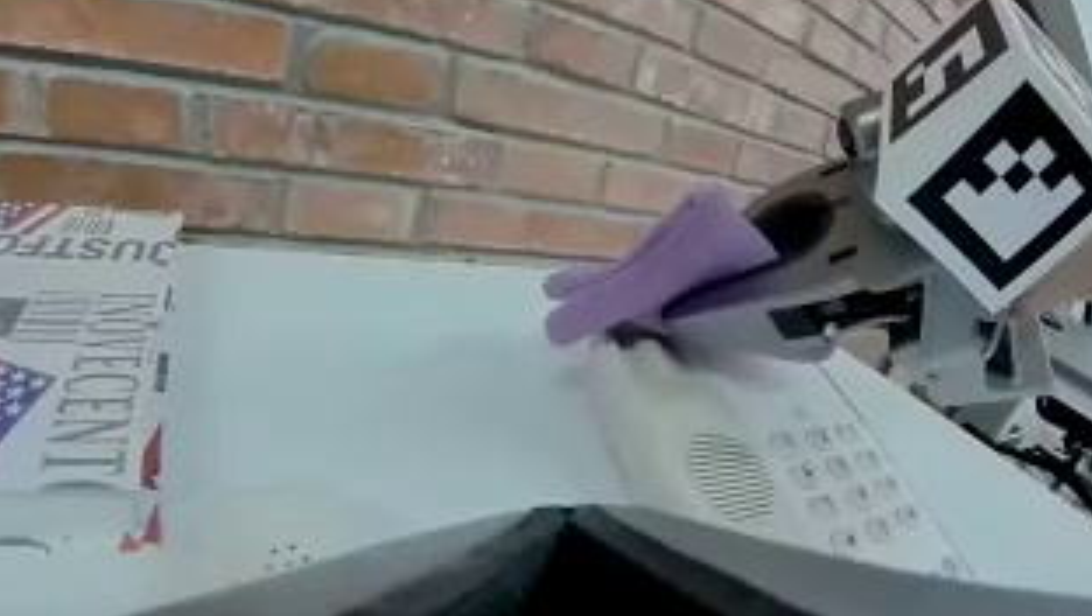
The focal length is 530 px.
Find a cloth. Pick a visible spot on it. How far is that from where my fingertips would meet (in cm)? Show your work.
Where the fingertips would meet: pixel (591, 495), depth ~ 11.0 cm
Cloth: pixel (701, 246), depth ~ 23.1 cm
Forward = object depth - fingertip depth = 23.1 - 11.0 = 12.1 cm
Right of the fingertips ~ 5.7 cm
Down from the fingertips ~ -5.6 cm
Straight-line distance = sqrt(forward**2 + right**2 + down**2) = sqrt(12.1**2 + 5.7**2 + (-5.6)**2) = 14.5 cm
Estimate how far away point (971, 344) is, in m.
0.16
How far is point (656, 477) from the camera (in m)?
0.22
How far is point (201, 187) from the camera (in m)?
0.36
